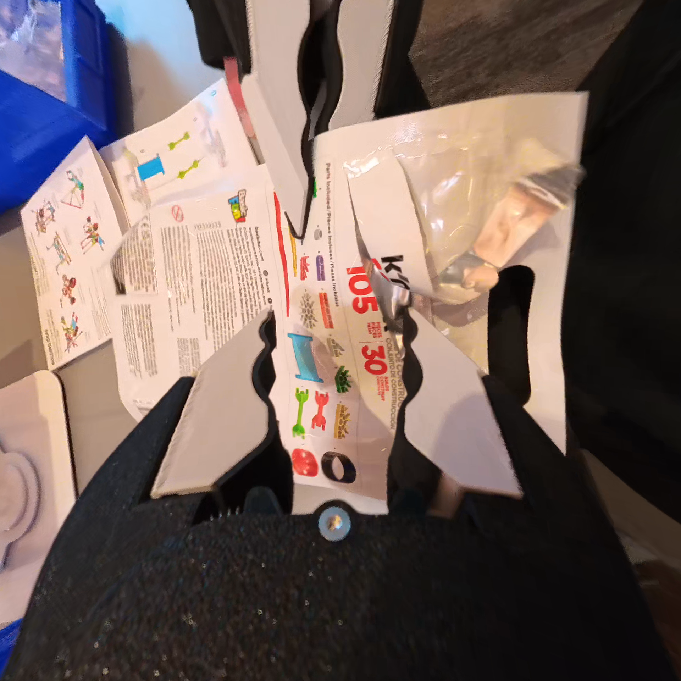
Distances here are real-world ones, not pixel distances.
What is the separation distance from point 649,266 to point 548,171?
125mm

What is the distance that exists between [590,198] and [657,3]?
0.11m

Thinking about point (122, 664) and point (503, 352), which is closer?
point (122, 664)

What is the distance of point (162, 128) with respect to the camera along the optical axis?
28.6cm

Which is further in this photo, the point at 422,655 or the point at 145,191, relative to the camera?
the point at 145,191

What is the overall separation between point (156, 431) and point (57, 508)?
330 millimetres

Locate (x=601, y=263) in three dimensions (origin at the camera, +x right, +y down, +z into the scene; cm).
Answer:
(16.8, -5.0, 18.4)

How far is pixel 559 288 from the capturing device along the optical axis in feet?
0.52

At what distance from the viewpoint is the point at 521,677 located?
3.6 cm

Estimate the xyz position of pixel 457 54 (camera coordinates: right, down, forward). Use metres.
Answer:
(0.419, -1.027, 1.027)

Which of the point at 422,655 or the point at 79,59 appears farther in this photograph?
the point at 79,59

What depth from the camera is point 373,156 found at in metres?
0.12

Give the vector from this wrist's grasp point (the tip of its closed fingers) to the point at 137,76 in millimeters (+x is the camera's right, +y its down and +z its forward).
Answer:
(-221, -270, 158)

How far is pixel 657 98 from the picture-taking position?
0.525 ft

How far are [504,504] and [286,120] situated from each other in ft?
0.50

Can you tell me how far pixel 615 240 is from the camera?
0.18 m

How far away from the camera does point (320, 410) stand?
0.585ft

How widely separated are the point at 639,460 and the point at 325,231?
28.1cm

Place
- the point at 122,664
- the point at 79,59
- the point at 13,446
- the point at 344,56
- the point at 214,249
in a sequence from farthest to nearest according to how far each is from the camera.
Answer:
the point at 13,446 → the point at 79,59 → the point at 214,249 → the point at 344,56 → the point at 122,664

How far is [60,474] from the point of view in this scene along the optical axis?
0.909 ft

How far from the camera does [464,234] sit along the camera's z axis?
0.356ft

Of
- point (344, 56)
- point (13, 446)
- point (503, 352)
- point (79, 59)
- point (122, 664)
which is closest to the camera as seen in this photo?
point (122, 664)

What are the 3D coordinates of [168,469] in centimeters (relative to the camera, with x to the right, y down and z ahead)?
(-3.8, 2.9, 6.4)

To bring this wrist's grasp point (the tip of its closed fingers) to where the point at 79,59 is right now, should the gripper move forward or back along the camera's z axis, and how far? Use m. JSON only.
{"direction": "forward", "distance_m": 0.112}

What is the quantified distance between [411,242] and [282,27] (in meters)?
0.10

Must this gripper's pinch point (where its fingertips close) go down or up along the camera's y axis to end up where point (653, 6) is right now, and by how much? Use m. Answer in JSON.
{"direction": "up", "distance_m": 0.181}

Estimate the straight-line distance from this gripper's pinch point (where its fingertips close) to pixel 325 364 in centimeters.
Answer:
3.6
